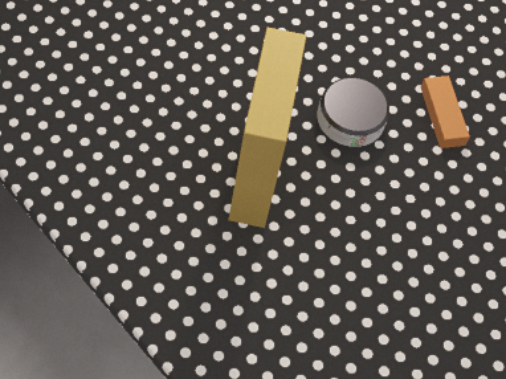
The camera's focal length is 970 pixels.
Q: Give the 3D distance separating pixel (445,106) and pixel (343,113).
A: 13.4 cm
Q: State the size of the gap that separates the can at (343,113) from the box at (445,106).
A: 5.9 cm
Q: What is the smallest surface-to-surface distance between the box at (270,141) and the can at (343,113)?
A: 4.5 cm
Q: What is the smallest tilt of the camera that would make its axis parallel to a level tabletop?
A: 61°
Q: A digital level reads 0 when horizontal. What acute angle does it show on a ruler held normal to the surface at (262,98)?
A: 90°
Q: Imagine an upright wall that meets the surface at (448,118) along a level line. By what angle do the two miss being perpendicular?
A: 0°
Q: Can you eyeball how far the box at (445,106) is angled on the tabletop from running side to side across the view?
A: 80°
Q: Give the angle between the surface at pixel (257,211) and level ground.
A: 90°
